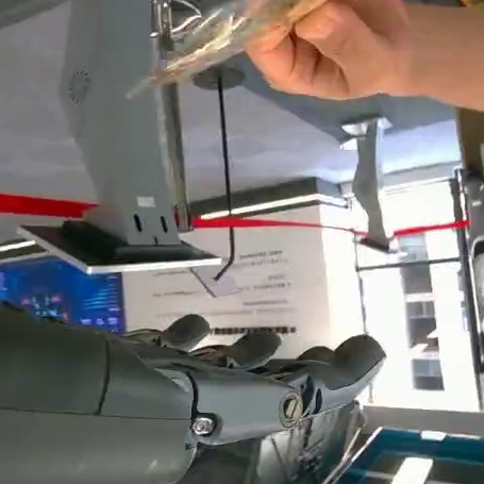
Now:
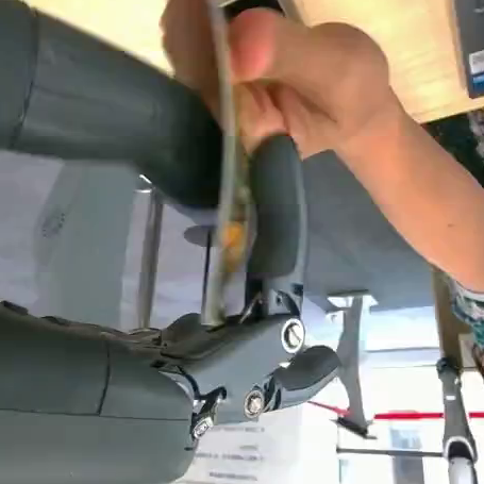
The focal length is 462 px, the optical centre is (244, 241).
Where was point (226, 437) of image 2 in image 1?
[254, 272]
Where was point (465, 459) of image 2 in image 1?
out of view
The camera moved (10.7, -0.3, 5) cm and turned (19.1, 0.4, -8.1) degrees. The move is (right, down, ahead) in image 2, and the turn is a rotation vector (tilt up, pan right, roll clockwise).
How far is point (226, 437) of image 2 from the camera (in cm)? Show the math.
Same point in image 1: (254, 272)
Lens distortion: small
With the camera's turn undone = (254, 272) rotated by (-19.1, -0.4, 8.1) degrees = (235, 437)
Parallax in x = 235 − 226 = 9 px, too small to triangulate
Depth ≈ 524.1 cm
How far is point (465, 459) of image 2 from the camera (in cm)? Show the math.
Same point in image 1: out of view, so can't triangulate
Depth ≈ 157.8 cm
